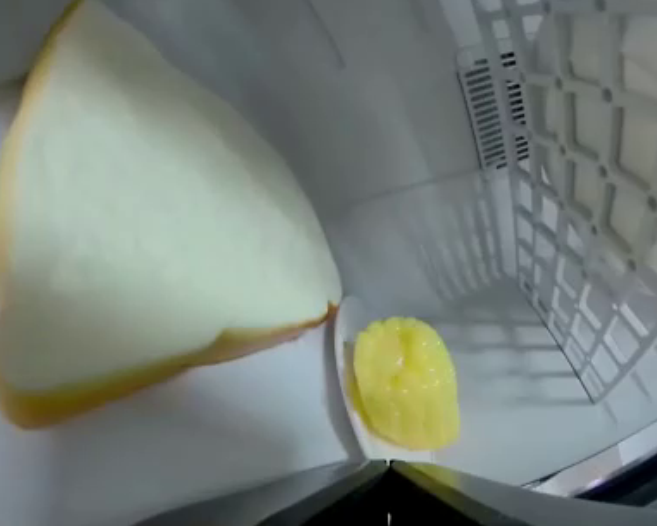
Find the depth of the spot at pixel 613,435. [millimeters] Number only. 95
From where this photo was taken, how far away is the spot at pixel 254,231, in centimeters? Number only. 8.3
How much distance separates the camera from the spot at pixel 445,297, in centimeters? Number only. 26.7
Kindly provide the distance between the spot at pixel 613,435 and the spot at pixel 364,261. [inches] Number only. 10.4
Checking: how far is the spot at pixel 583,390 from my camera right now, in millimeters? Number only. 131
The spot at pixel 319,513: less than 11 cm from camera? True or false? True
